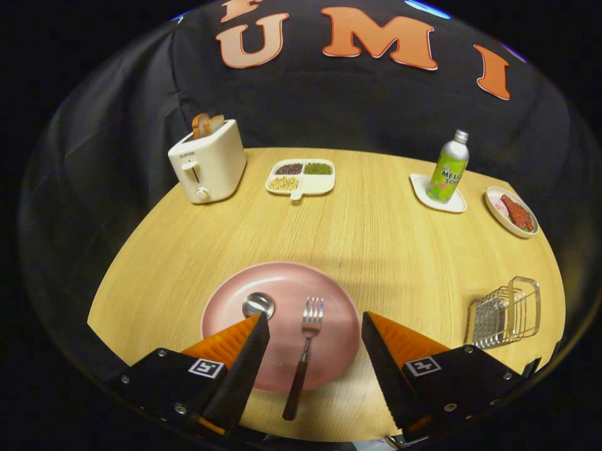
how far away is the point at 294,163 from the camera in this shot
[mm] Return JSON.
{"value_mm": 550}

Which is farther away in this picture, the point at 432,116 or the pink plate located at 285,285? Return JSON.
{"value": "point at 432,116"}

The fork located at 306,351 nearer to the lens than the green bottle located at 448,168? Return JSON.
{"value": true}

